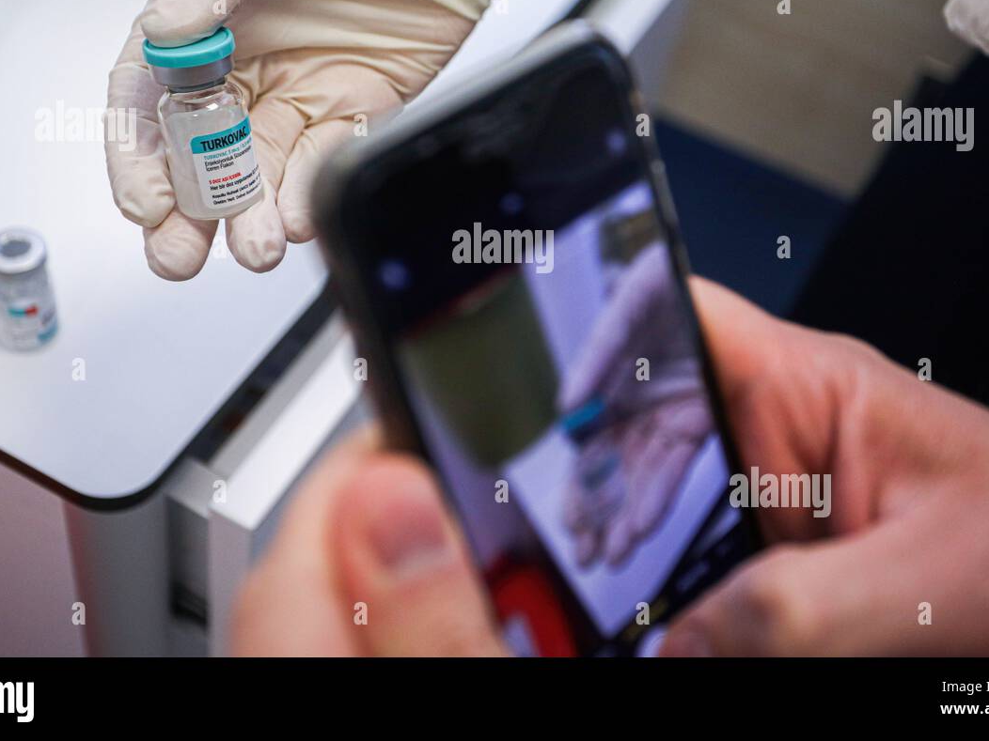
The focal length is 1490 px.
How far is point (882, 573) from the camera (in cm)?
29.8
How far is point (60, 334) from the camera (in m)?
0.426
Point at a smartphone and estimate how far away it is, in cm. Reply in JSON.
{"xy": [544, 347], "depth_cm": 28.7}
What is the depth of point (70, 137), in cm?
45.7
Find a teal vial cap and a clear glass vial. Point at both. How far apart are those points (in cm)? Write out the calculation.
Teal vial cap: pixel (192, 61), depth ≈ 35.4 cm
Clear glass vial: pixel (206, 128), depth ≈ 37.2 cm
Offset across the image ≈ 1.4 cm
Depth offset = 37.2 - 35.4 = 1.8 cm
Total distance = √(offset across the image² + depth offset²) = √(1.4² + 1.8²) = 2.3 cm
